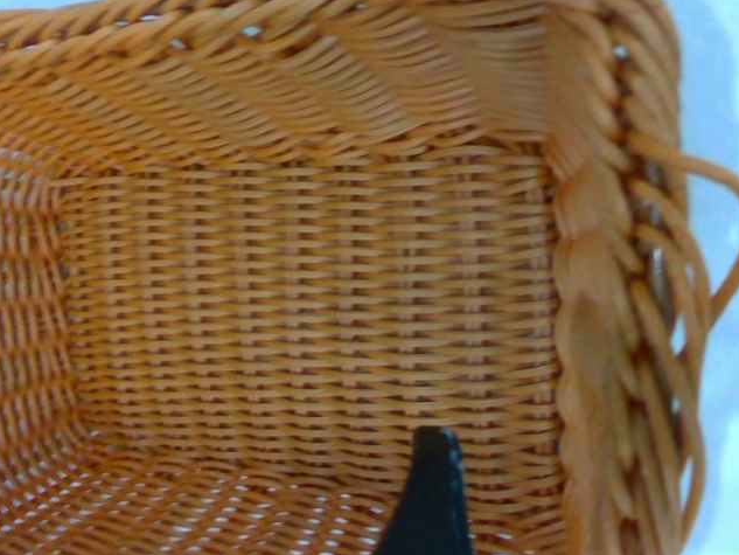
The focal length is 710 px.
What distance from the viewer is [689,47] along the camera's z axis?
0.682 feet

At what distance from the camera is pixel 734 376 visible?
0.689 feet

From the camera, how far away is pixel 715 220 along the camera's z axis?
0.685ft

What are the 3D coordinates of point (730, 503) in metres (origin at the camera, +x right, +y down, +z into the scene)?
(0.107, 0.067, 0.214)

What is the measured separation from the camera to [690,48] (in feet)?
0.682

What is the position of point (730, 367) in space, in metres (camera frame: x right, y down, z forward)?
(0.105, 0.026, 0.210)

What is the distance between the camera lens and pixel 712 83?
0.675 ft

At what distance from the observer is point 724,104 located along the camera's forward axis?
0.673 feet

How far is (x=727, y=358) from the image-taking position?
211mm

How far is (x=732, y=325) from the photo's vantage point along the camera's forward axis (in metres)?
0.209

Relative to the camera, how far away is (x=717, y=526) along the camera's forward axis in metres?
0.216
